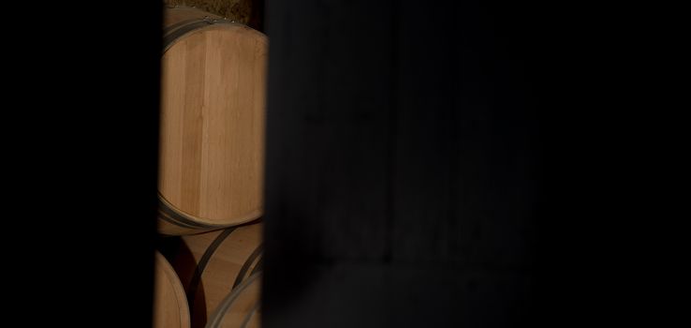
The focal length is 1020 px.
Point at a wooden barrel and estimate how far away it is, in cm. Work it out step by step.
Pixel: (211, 122)
Edges: (209, 229), (213, 15)
Apparent size = sqrt((213 - 209)^2 + (229 - 15)^2) = 214 px
Actual size ≈ 60.0 cm
Depth = focal length * actual size / apparent size = 1020 * 60.0 / 214 = 286.0 cm
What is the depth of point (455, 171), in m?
1.95
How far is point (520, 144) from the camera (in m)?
1.94
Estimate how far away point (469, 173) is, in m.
1.95
